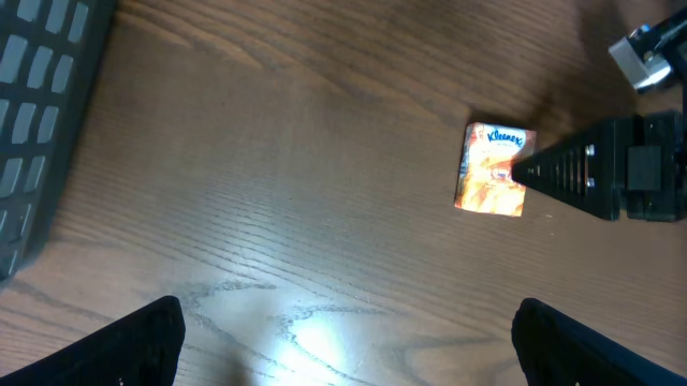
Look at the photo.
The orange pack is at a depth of 0.298 m.
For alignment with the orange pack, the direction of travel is right.
